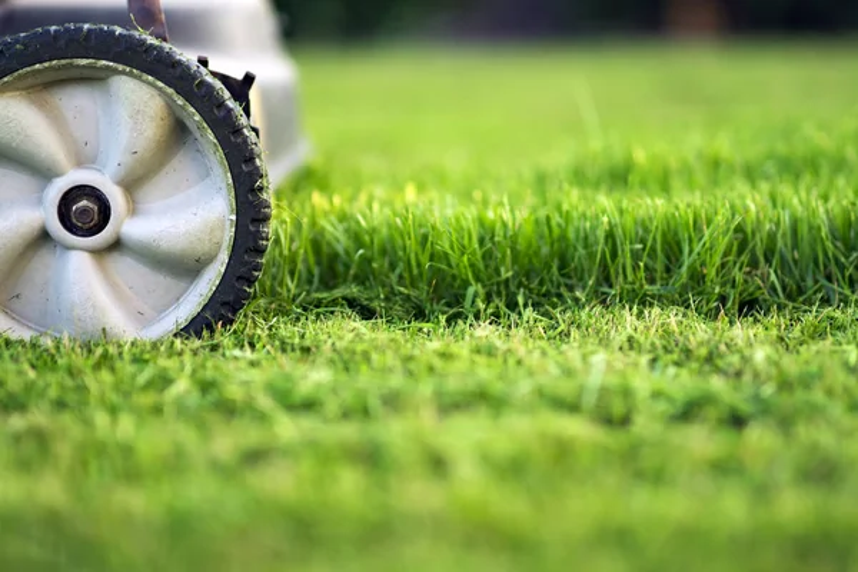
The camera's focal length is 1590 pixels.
Estimate, in the real 3D scene, the distance from pixel (45, 333) to pixel (454, 246).
Approx. 282 millimetres
Where along the depth axis is the center hub cap at (85, 210), counting from the camera?
Approx. 968 millimetres
distance from camera to pixel (229, 461)?
Approx. 782 millimetres
Estimate the distance between the camera and pixel (474, 265).
Approx. 1084 millimetres
Depth estimate for pixel (454, 246), please.
Approx. 1084 millimetres
Give the 3D distance separating the center hub cap at (85, 210) and pixel (229, 461).
Approx. 254 millimetres
